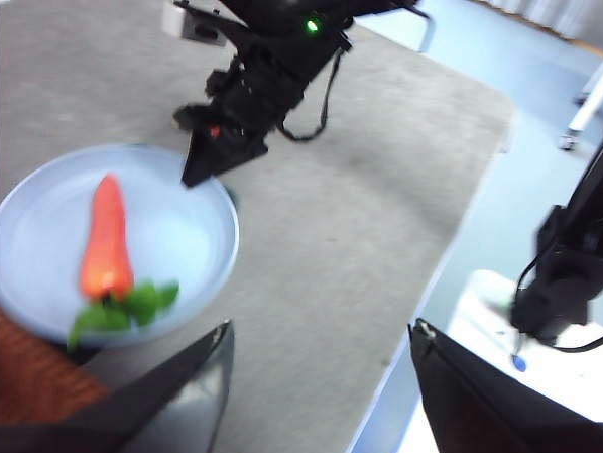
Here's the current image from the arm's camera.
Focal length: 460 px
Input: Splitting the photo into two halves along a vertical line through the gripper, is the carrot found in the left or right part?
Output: left
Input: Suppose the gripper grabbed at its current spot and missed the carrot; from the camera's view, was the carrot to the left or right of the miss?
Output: left
